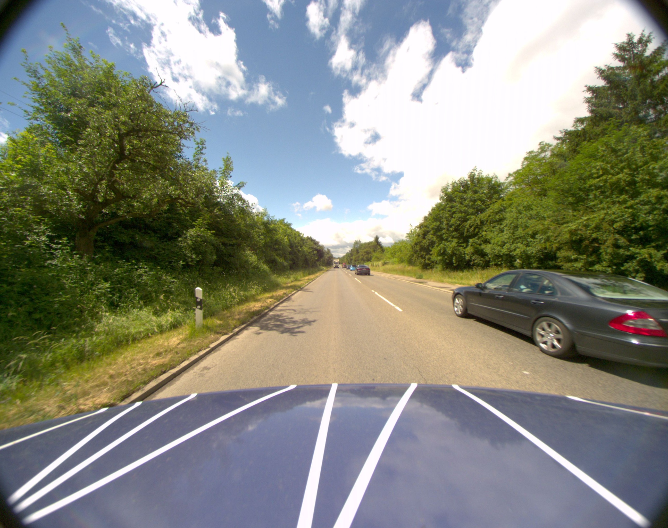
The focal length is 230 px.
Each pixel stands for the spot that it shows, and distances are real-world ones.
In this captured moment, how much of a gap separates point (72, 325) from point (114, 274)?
2.18 metres

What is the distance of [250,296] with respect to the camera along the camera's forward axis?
10978 mm

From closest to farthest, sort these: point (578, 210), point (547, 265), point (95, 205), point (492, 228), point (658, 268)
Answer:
point (95, 205) < point (658, 268) < point (578, 210) < point (547, 265) < point (492, 228)

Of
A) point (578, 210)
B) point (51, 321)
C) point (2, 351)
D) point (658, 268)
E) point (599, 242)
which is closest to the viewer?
point (2, 351)

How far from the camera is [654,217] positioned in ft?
29.2

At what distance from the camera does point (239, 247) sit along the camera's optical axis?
51.3 feet

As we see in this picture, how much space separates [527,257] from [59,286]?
2226cm

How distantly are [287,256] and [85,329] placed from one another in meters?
28.3

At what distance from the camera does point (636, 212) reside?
9223 mm

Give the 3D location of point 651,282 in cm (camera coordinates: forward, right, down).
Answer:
(961, 1296, 63)

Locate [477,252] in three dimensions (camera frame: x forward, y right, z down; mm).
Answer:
(22089, 13366, -1289)

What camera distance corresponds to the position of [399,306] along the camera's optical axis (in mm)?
8987

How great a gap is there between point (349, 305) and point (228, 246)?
26.4 feet

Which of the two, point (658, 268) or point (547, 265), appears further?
point (547, 265)

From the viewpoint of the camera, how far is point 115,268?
8.03m

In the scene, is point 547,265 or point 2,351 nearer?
point 2,351

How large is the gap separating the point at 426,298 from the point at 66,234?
13981 millimetres

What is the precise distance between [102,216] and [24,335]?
4.48 m

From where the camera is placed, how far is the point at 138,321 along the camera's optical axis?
6.28 meters

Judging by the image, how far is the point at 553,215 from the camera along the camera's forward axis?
43.8 feet

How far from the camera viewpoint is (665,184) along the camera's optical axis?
9.47 m

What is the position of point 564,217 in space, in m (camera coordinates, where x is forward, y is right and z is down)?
(12.49, 12.17, -2.59)
